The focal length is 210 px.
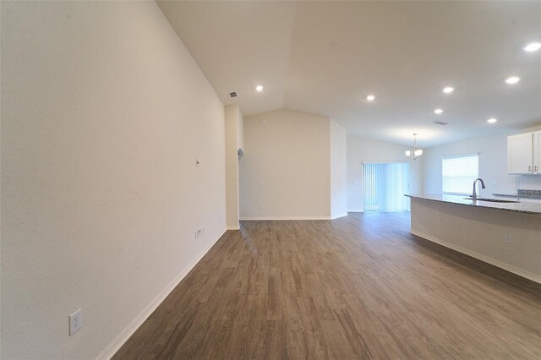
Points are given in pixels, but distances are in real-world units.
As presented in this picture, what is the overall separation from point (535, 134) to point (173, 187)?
7162 millimetres

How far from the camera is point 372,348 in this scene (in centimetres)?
154

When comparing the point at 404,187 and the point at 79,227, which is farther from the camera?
the point at 404,187

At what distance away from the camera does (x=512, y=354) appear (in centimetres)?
147

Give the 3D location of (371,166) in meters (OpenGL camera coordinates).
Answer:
(4.07, 0.53, -8.57)

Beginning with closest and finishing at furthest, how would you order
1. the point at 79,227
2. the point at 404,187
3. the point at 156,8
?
the point at 79,227, the point at 156,8, the point at 404,187

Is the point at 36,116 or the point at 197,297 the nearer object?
the point at 36,116

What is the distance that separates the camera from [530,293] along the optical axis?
2.23 m

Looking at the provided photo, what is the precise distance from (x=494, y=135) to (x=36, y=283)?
8.94 meters

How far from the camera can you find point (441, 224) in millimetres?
3982

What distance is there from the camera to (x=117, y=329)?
156cm

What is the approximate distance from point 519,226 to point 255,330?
347 cm

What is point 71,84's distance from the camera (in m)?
1.22

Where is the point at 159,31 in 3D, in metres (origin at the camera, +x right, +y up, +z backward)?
(-1.17, 1.56, -2.23)

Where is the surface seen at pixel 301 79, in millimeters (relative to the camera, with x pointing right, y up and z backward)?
(641, 2100, -4418)

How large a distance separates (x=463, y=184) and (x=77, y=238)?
932cm

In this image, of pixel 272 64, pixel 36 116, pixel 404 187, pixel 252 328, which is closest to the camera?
pixel 36 116

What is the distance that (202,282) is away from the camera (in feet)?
8.49

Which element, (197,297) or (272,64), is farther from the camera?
(272,64)

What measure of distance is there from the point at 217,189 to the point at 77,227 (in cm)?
330

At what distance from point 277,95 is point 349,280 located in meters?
4.50

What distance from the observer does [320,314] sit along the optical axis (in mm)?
1937

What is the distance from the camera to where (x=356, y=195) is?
8.35m
